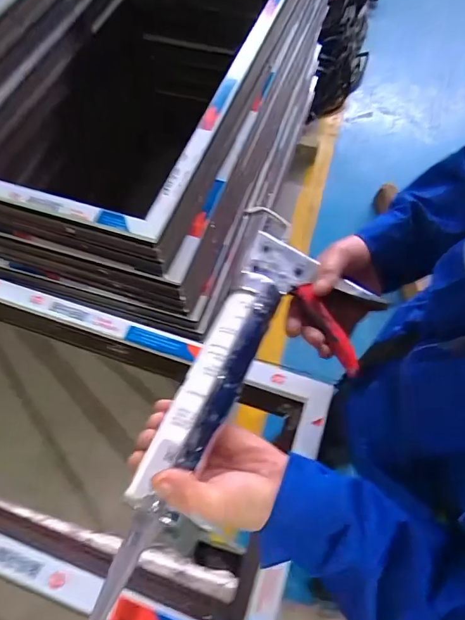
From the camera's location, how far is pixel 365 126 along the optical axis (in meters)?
2.09

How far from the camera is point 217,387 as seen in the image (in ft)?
1.11

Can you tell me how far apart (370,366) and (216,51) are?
4.707 feet

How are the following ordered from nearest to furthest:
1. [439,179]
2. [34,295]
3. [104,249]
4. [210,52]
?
[439,179] → [34,295] → [104,249] → [210,52]

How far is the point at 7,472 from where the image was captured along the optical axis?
125.3 cm

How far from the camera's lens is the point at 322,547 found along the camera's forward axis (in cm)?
31.2

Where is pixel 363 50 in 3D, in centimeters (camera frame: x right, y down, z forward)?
(77.4, -152.5, 237.5)

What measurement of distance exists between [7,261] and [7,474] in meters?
0.68

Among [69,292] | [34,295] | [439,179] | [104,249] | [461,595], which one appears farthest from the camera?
[69,292]

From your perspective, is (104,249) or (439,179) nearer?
(439,179)

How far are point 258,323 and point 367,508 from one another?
181 mm

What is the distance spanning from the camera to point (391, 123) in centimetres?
221.1

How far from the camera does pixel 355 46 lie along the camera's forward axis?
2.27 m

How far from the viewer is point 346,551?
308 millimetres

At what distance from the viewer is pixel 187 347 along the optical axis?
0.58 m

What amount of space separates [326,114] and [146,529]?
2.16 m

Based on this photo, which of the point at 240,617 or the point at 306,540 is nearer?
the point at 306,540

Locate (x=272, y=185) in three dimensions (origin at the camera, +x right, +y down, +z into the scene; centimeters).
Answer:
(14.2, -44.2, 143.9)

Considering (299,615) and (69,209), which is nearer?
(299,615)

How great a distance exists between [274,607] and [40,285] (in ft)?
2.97

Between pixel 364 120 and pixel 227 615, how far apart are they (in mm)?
2242

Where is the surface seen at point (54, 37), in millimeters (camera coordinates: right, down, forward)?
(-577, -885, 1331)

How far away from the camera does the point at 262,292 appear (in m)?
0.39
